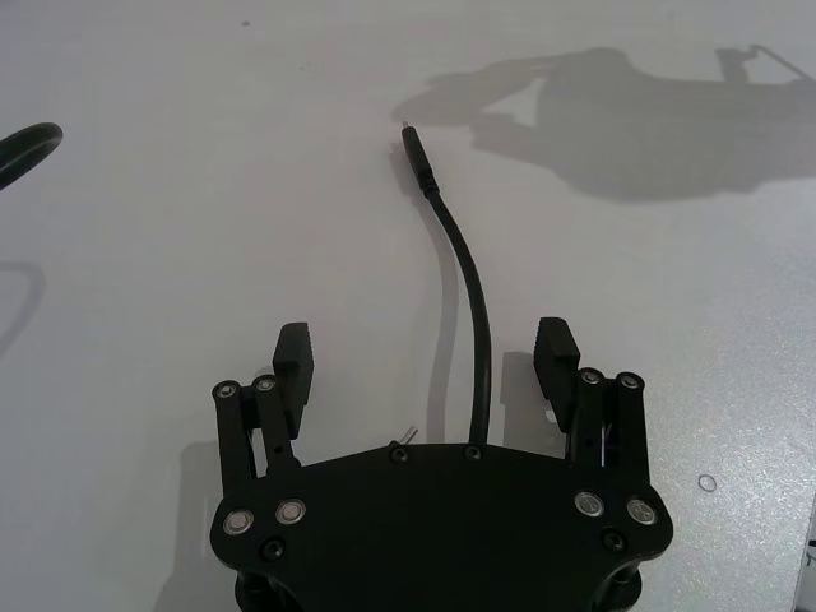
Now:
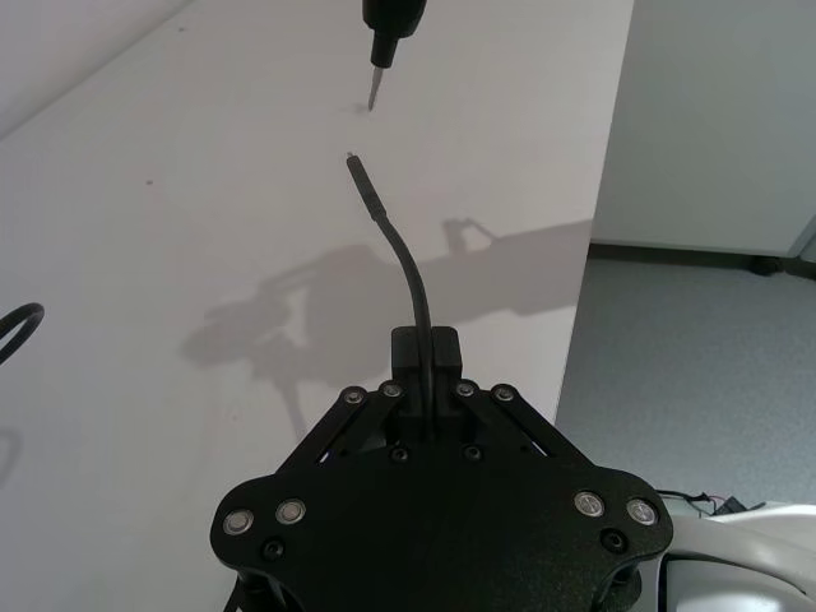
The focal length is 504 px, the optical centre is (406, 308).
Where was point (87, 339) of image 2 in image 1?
[157, 193]
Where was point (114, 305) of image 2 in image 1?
[195, 157]
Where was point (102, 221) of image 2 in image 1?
[197, 61]
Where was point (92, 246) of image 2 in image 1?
[181, 88]
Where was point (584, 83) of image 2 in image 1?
out of view
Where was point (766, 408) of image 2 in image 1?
out of view
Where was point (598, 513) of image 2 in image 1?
on the gripper
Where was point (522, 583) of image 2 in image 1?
on the gripper
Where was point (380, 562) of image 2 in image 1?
on the gripper
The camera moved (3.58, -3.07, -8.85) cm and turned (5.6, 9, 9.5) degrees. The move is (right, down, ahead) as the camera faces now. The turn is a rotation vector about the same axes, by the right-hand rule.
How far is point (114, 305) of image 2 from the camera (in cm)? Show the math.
Match in image 1: (195, 157)
Lens distortion: small
With the camera's turn undone = (195, 157) rotated by (-5.6, -9, -9.5) degrees = (81, 244)
Parallax in y = 244 - 305 = -61 px
Pixels from centre = 244 - 308 = -64 px
Depth = (focal length × move down - pixels from centre × move ahead) / parallax = (504 × (-3.07) - (-64) × (-8.85)) / (-61) = (-1547.28 - 566.4) / (-61) = -2113.68 / (-61) = 34.7 cm
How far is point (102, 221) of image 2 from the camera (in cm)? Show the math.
Match in image 1: (197, 61)
Lens distortion: small
With the camera's turn undone = (197, 61) rotated by (-5.6, -9, -9.5) degrees = (71, 146)
Parallax in y = 146 - 221 = -75 px
Pixels from centre = 146 - 308 = -162 px
Depth = (focal length × move down - pixels from centre × move ahead) / parallax = (504 × (-3.07) - (-162) × (-8.85)) / (-75) = (-1547.28 - 1433.7) / (-75) = -2980.98 / (-75) = 39.7 cm
